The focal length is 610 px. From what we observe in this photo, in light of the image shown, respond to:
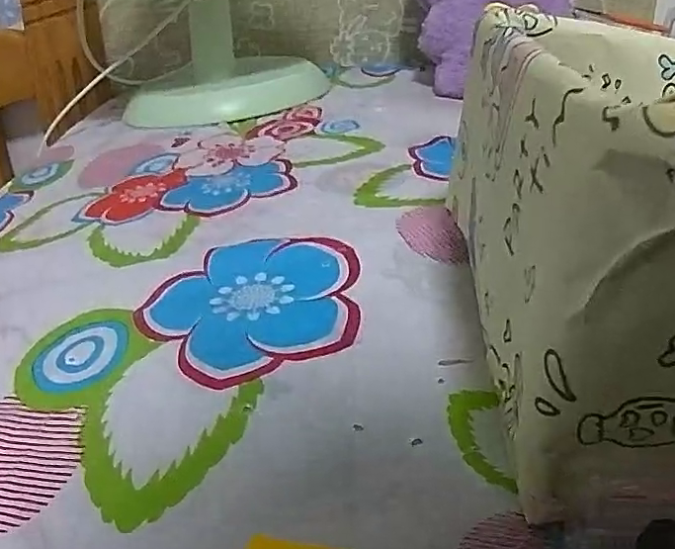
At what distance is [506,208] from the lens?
0.471 feet

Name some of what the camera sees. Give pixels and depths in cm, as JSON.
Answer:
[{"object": "flower-patterned tablecloth", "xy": [7, 392], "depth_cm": 19.0}]

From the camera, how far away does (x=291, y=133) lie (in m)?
0.40

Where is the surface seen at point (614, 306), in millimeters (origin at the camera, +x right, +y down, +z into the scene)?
(43, 3, 89)

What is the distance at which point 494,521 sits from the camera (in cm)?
13.2

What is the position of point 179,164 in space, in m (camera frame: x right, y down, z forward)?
(-0.096, -0.071, 0.364)

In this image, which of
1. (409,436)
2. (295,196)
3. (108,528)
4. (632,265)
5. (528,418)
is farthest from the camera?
(295,196)

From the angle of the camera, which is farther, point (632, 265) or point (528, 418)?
point (528, 418)

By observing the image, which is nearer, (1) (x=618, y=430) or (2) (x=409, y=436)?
(1) (x=618, y=430)

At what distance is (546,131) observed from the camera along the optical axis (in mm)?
110

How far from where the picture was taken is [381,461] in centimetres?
15.2

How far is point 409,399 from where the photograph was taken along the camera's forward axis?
17.2 centimetres

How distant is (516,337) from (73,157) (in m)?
0.38

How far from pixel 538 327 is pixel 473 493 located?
0.05 metres

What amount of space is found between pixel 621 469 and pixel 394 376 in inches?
3.28

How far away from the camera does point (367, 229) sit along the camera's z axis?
0.27m

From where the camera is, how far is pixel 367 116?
1.390 ft
